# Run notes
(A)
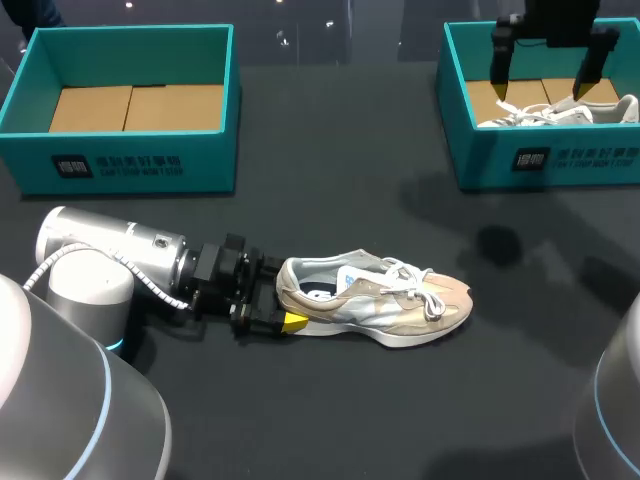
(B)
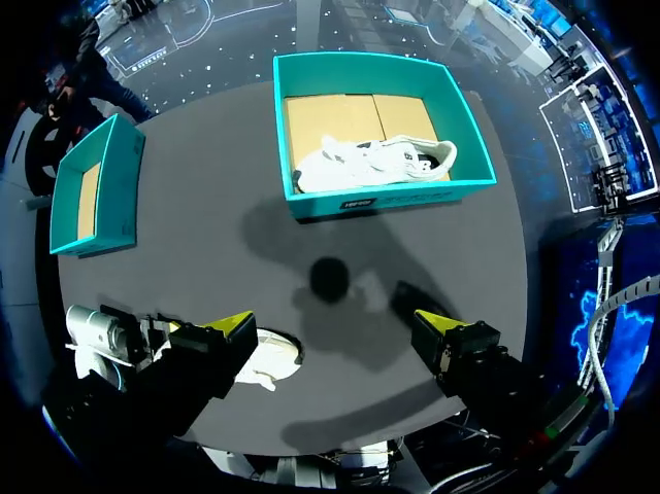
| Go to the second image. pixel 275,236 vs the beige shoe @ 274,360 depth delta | 8.3 centimetres |
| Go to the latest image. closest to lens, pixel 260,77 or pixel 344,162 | pixel 344,162 |
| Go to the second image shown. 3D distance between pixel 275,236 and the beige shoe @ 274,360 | 22.9 centimetres |
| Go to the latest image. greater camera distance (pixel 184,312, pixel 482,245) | pixel 482,245 |
